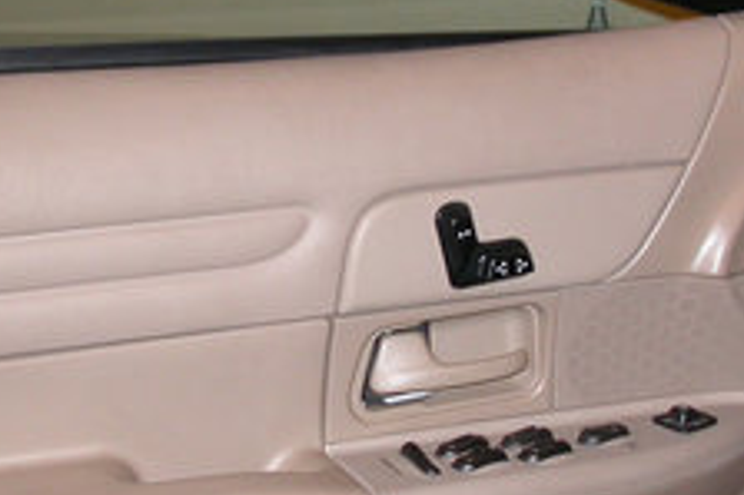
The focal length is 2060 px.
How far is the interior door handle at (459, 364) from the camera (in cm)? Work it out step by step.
Opposite edges: (364, 372), (535, 337)
Physical size ≈ 13.4 cm
Apparent size = sqrt((535 - 364)^2 + (372 - 337)^2) = 175 px
Distance from the camera = focal length * physical size / apparent size = 2060 * 13.4 / 175 = 157.7 cm
